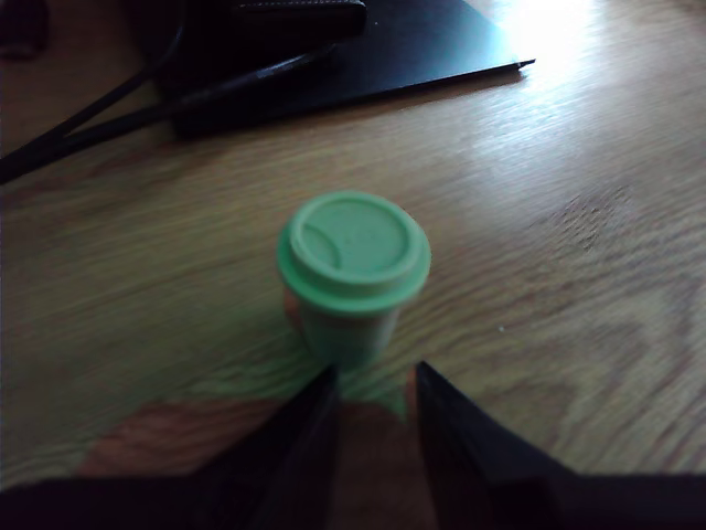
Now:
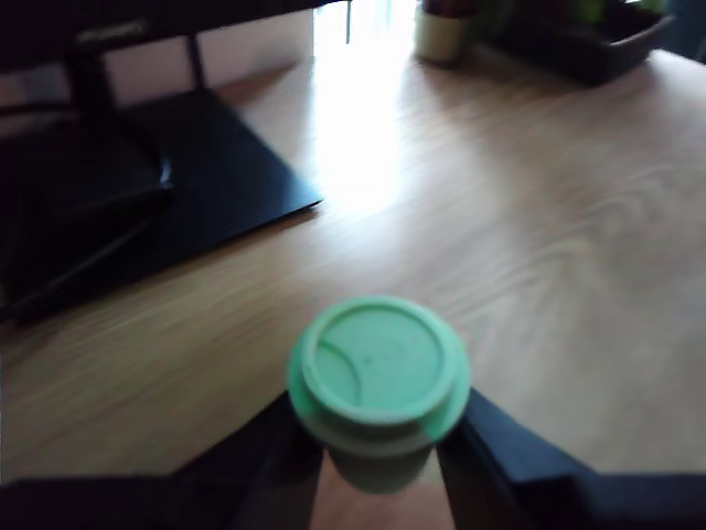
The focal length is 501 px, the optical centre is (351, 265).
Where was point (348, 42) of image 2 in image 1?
out of view
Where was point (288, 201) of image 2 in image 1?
[489, 55]
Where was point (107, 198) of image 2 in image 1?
[294, 1]
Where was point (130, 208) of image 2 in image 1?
[319, 18]
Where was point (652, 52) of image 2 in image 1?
out of view
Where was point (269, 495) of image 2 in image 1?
on the gripper
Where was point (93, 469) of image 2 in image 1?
[269, 306]
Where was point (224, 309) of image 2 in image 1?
[417, 160]
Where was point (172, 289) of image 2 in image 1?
[353, 131]
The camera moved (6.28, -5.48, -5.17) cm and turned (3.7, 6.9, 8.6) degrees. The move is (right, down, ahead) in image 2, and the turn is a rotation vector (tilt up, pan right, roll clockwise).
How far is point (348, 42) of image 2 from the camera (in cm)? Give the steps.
In image 1: out of view, so can't triangulate
Depth by eye ~ 50.7 cm
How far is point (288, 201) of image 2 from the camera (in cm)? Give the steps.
In image 1: (489, 55)
Lens distortion: small
Without the rotation = (489, 55) rotated by (-3.7, -6.9, -8.6) degrees = (395, 83)
Disparity in y = 83 - 201 = -118 px
Pixels from centre = 83 - 265 = -182 px
Depth = (focal length * move down - pixels from centre * move ahead) / disparity = (501 * (-5.48) - (-182) * (-5.17)) / (-118) = (-2745.48 - 940.94) / (-118) = -3686.42 / (-118) = 31.2 cm
